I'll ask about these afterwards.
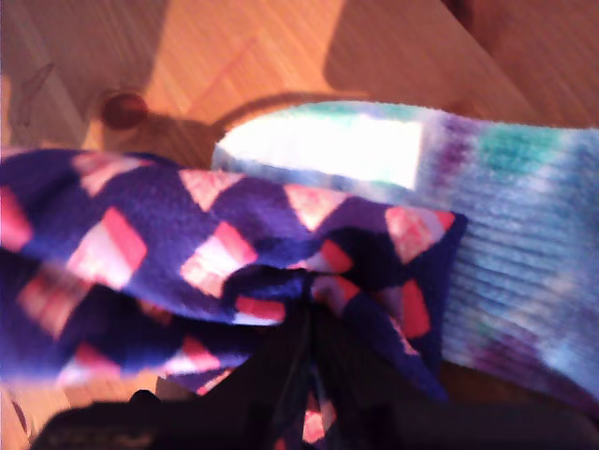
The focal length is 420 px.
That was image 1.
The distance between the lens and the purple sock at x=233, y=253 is 11.0 cm.
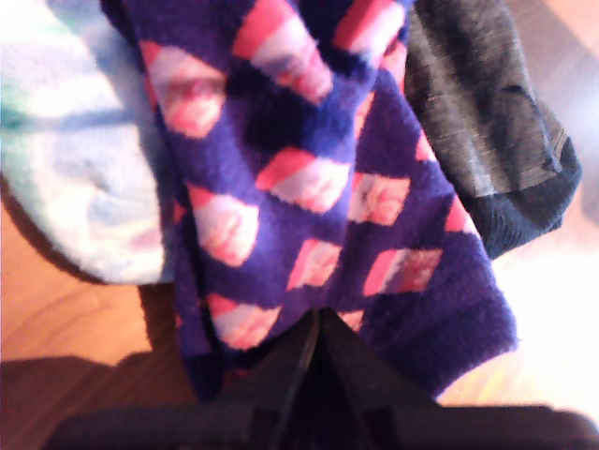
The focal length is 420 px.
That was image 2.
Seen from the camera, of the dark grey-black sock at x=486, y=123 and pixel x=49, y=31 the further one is the dark grey-black sock at x=486, y=123.
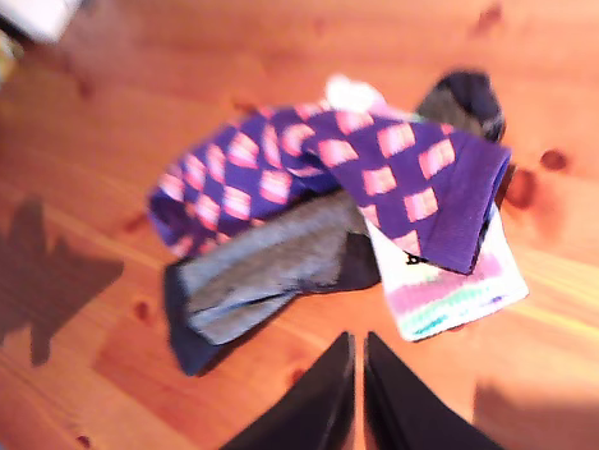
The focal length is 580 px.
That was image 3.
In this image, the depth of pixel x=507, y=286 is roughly 30.0 cm.
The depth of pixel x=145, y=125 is 56.0 cm.
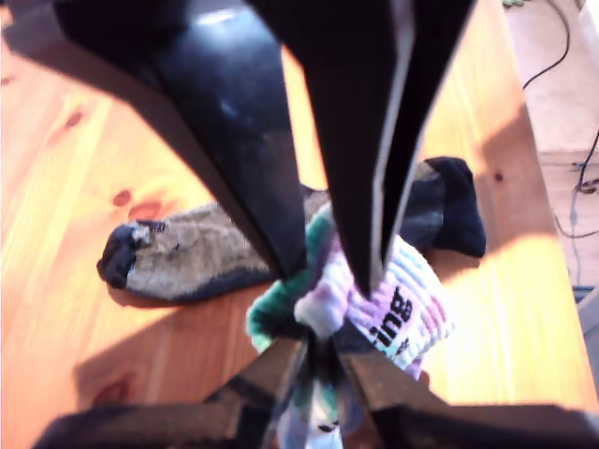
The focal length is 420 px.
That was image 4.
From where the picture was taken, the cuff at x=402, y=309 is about 14.6 cm away.
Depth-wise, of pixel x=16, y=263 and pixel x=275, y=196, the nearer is pixel x=275, y=196.
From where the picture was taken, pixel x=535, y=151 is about 33.9 cm away.
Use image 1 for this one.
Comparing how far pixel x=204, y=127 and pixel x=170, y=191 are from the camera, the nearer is pixel x=170, y=191.
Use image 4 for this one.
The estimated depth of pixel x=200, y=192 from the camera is 34.1 cm.
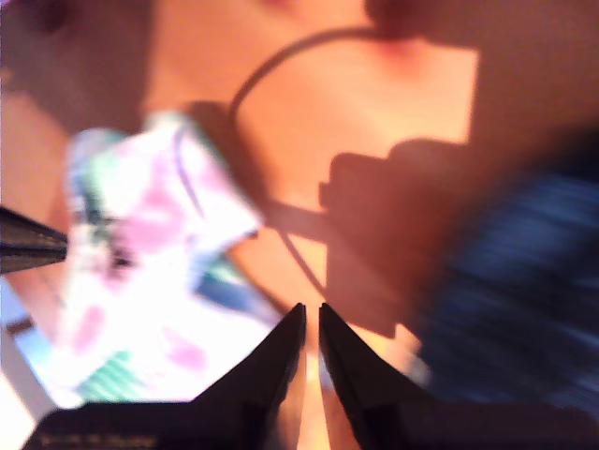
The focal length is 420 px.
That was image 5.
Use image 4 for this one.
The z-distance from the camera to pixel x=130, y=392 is 27.1 cm.
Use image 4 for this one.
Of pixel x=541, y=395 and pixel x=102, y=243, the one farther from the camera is pixel x=102, y=243.
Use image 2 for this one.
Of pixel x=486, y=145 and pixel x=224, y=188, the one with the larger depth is pixel x=486, y=145.
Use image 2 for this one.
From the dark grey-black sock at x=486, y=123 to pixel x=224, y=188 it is 10.6 cm.
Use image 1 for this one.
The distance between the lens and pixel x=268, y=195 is 11.1 cm.
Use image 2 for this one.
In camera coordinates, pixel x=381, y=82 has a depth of 10.8 cm.
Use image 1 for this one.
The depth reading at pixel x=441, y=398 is 10.3 cm.
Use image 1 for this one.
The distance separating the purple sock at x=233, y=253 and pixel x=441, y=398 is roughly 6.2 cm.
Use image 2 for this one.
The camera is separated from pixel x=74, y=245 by 9.7 cm.
